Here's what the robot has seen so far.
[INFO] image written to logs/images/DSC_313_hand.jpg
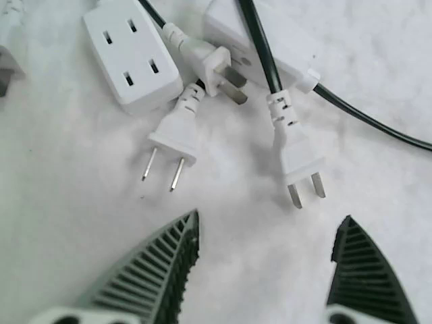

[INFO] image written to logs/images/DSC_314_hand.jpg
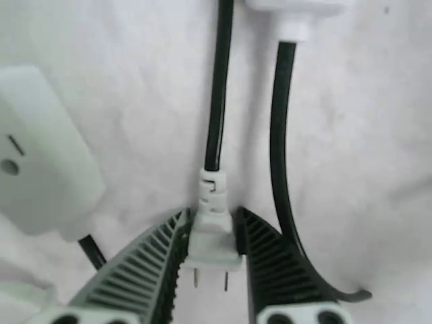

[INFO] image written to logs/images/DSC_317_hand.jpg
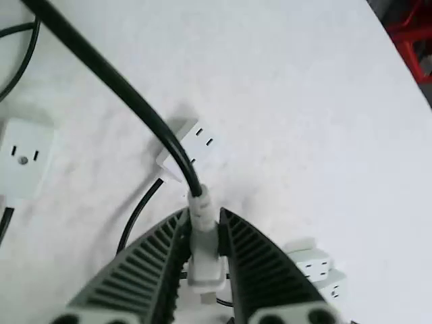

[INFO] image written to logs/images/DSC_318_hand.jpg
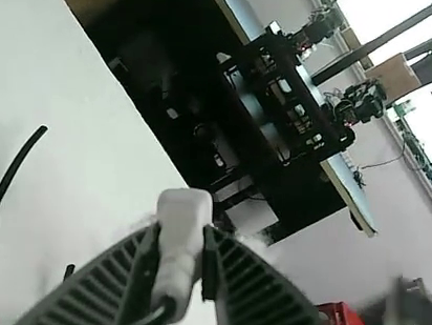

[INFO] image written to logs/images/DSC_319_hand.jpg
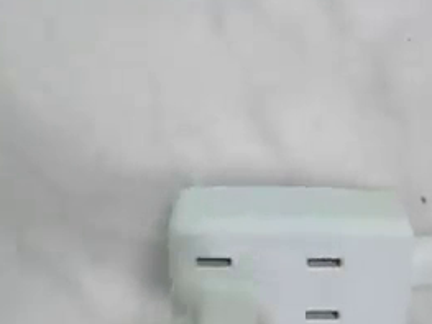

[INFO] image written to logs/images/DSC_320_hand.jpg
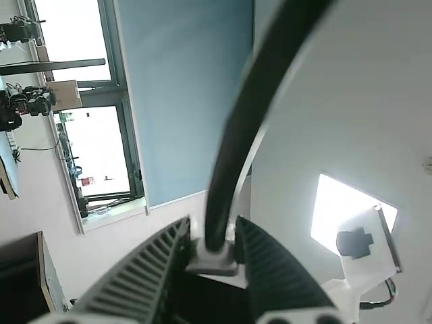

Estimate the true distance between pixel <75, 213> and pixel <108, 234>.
~28.9 centimetres
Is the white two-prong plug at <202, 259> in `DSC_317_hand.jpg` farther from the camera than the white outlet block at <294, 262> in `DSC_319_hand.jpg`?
no
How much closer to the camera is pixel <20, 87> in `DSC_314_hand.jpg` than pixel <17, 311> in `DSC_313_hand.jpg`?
2.8 centimetres
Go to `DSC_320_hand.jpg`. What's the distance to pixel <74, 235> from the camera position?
~213.3 centimetres
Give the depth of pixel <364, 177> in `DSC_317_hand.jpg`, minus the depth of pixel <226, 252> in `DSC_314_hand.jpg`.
26.7 centimetres
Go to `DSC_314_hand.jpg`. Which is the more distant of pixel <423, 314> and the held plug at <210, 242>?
pixel <423, 314>
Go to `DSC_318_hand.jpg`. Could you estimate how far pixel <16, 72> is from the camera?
~32.1 centimetres
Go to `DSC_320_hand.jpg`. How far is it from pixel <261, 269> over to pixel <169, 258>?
~2.9 centimetres
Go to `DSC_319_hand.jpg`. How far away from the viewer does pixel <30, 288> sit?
~18.6 centimetres
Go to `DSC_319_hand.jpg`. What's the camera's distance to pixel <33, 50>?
~17.2 centimetres
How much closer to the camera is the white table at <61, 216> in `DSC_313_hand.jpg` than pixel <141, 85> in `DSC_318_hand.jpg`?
148.3 centimetres
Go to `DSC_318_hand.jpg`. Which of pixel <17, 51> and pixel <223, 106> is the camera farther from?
pixel <223, 106>
